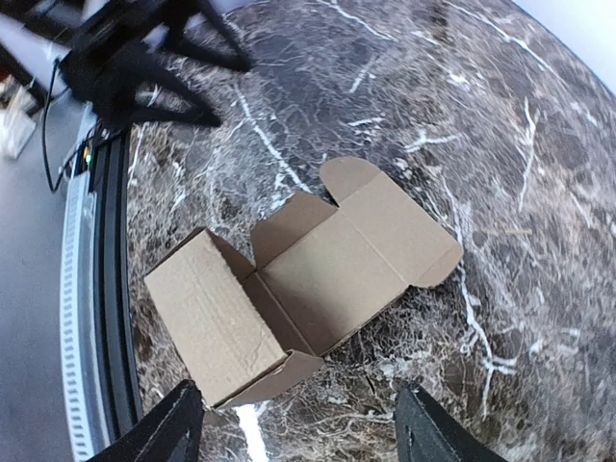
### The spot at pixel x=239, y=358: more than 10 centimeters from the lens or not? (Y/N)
Y.

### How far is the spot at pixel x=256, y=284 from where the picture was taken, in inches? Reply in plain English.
The distance from the camera to the spot at pixel x=256, y=284 is 12.1 inches.

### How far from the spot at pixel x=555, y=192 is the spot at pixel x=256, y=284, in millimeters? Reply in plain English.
Going straight from the spot at pixel x=256, y=284 to the spot at pixel x=555, y=192 covers 326 millimeters.

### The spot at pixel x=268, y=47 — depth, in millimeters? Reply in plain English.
The estimated depth of the spot at pixel x=268, y=47 from the camera is 465 millimeters.

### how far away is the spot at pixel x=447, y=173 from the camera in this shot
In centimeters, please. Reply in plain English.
The depth of the spot at pixel x=447, y=173 is 31.0 centimeters.

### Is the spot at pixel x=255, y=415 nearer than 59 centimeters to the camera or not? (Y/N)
Y.

